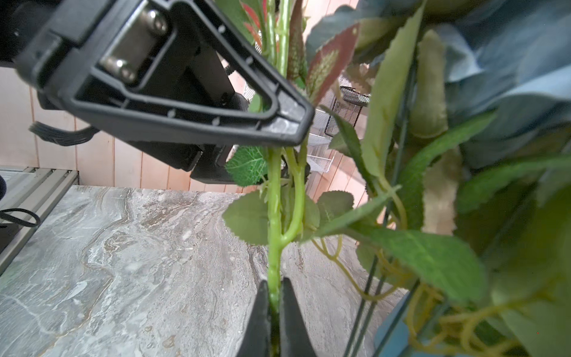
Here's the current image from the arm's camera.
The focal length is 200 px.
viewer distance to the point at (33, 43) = 6.1cm
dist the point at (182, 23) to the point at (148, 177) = 60.1cm
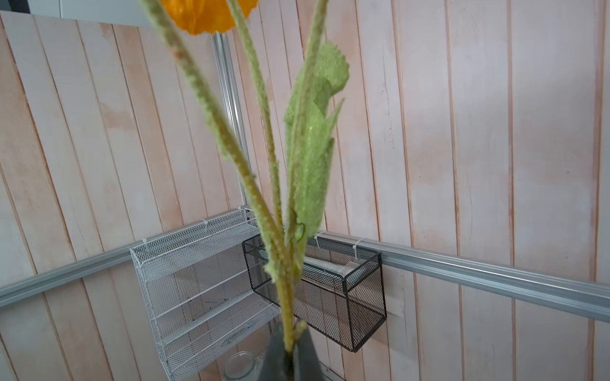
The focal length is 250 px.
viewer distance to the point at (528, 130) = 35.0cm
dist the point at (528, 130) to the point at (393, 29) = 24.5cm
